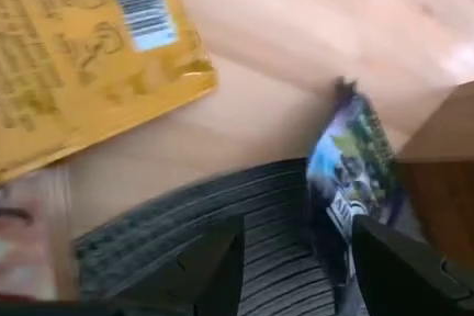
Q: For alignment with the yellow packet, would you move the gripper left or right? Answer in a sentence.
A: Pretty sure it's left.
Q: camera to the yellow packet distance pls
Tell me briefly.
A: Depth: 3.2 inches.
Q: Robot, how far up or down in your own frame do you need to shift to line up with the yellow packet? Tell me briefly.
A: Looks like 2.1 inches up.
